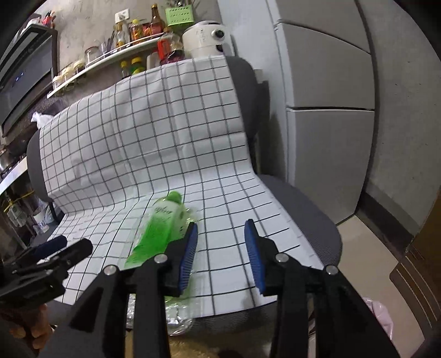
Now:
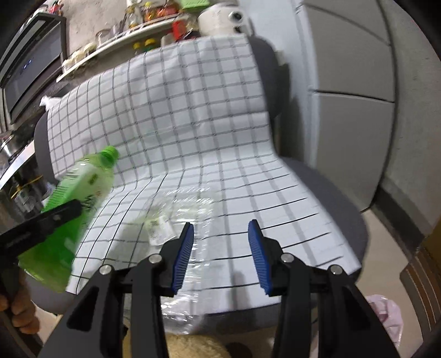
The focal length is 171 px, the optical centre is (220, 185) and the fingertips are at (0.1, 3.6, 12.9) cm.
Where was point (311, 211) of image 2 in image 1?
[284, 226]
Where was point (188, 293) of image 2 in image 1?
[177, 301]
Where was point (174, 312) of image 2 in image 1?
[168, 316]
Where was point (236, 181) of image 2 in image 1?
[216, 200]
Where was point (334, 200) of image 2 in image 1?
[307, 214]
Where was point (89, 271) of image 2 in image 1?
[86, 286]
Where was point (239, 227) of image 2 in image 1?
[217, 242]
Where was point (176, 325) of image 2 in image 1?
[170, 327]
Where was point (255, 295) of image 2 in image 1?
[234, 301]
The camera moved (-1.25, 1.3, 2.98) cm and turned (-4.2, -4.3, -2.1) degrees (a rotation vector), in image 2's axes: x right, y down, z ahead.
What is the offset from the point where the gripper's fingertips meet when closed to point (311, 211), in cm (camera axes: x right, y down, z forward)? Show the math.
Same point in image 1: (284, 226)
Lens distortion: too large to triangulate
Depth by eye ≈ 22.1 cm
Right of the camera ≈ 13.3 cm
Down from the camera ≈ 3.7 cm
From the fingertips = (right, down, depth) - fingertips = (13.3, 3.7, 22.1) - (0.1, 3.6, 12.9) = (13.2, 0.1, 9.2) cm
Is that point where the fingertips would close? no
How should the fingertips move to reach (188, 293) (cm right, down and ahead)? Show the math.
Same point in image 1: (177, 301)
Lens distortion: too large to triangulate
Depth by eye ≈ 15.5 cm
Right of the camera ≈ -3.4 cm
Down from the camera ≈ 11.7 cm
From the fingertips = (right, down, depth) - fingertips = (-3.4, 11.7, 15.5) - (0.1, 3.6, 12.9) = (-3.5, 8.1, 2.6) cm
Is that point where the fingertips would close? no
